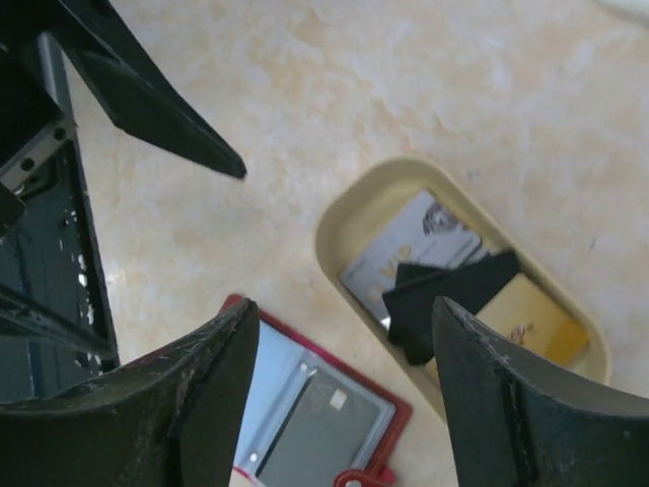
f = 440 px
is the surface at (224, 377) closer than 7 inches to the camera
yes

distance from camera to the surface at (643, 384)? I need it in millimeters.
245 millimeters

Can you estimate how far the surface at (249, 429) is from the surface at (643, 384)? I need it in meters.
0.255 meters

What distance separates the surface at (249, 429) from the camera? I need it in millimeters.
310 millimeters

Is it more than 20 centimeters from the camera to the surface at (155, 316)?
yes

